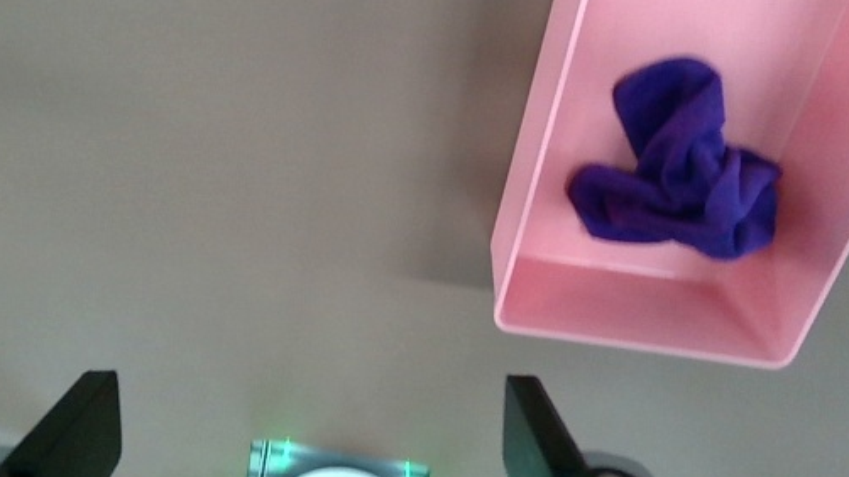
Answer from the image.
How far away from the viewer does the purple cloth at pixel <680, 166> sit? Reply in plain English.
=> The camera is separated from the purple cloth by 487 millimeters.
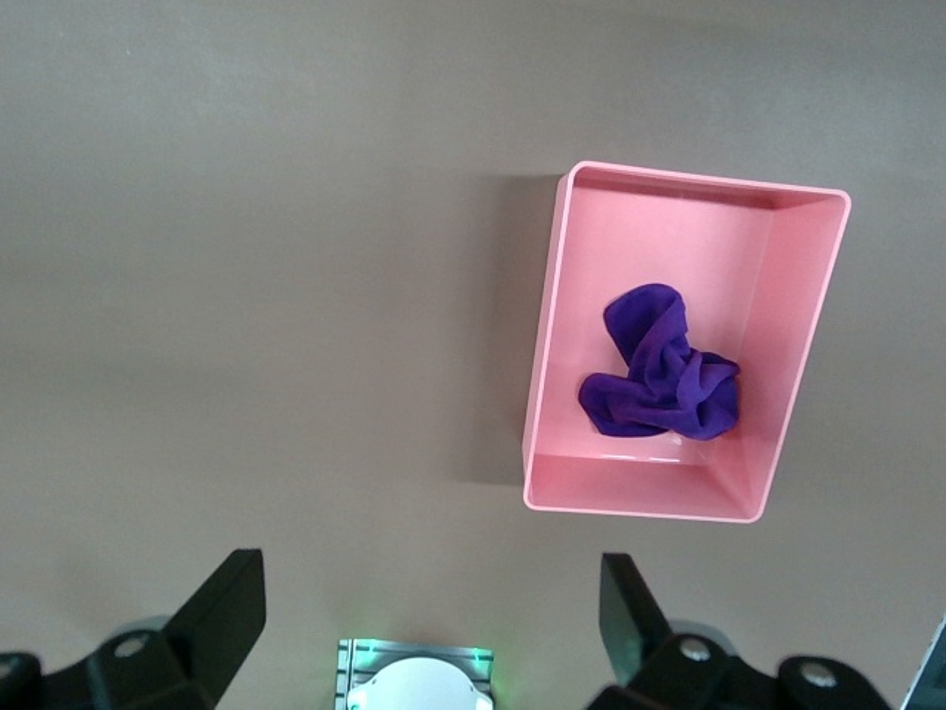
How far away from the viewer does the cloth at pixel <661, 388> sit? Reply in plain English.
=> The camera is separated from the cloth at pixel <661, 388> by 545 millimeters.
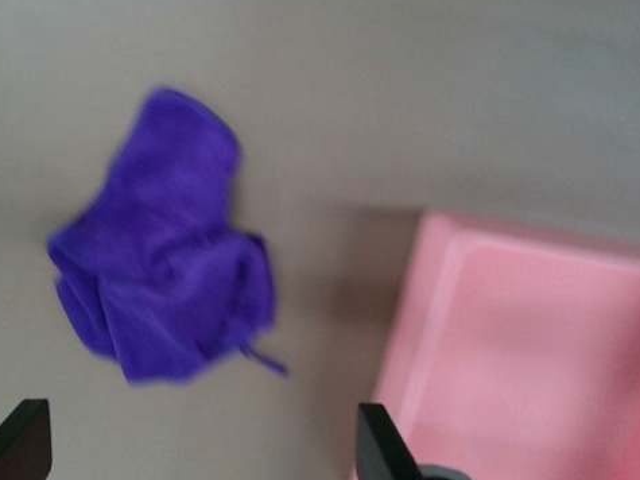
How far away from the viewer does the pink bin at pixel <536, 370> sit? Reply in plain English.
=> The camera is separated from the pink bin at pixel <536, 370> by 445 millimeters.
